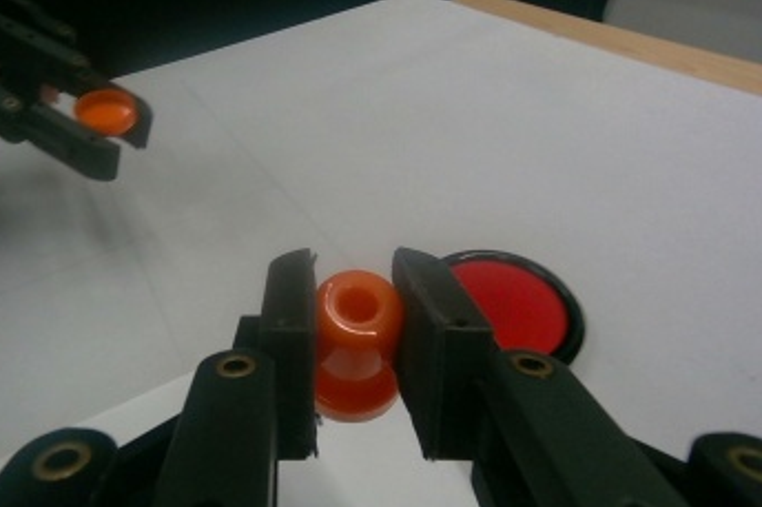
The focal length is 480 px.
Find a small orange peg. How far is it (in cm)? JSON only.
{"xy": [105, 107], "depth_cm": 21.9}
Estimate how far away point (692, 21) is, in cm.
128.9
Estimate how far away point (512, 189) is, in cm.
26.9
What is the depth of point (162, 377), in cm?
20.3
